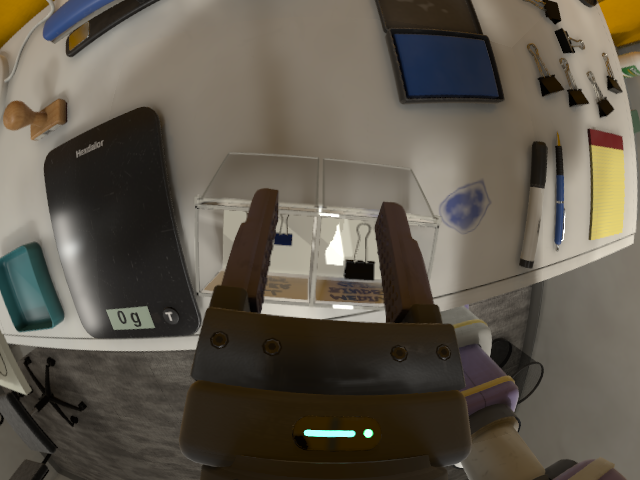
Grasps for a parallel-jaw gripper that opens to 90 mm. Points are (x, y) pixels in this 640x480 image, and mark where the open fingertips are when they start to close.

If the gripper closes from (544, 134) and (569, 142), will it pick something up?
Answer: No

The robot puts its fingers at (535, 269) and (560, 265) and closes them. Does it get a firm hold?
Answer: No

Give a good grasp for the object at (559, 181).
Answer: [[544, 184], [569, 188]]

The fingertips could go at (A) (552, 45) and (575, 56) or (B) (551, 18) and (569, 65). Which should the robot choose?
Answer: A

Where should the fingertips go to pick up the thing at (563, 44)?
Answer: [[555, 54], [566, 30]]

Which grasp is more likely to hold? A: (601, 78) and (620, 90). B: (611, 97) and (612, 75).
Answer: A

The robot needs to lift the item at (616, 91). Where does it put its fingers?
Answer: [[604, 77], [618, 95]]

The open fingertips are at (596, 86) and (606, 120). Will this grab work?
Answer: No

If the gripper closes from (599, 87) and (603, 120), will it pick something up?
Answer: No

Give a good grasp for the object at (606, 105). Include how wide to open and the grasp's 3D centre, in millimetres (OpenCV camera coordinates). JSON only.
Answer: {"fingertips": [[588, 94], [614, 116]], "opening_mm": 77, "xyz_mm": [392, -186, 221]}

